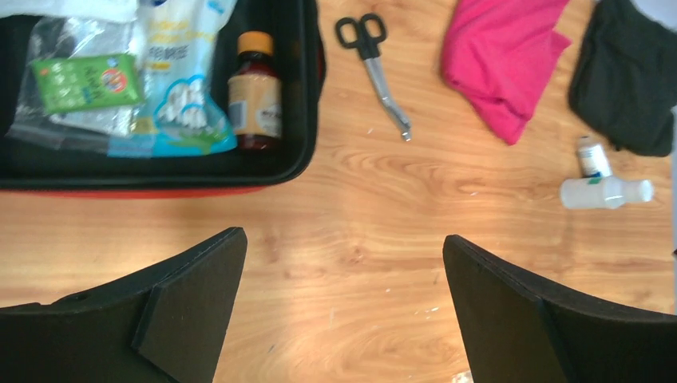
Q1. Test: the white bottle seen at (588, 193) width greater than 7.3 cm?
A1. no

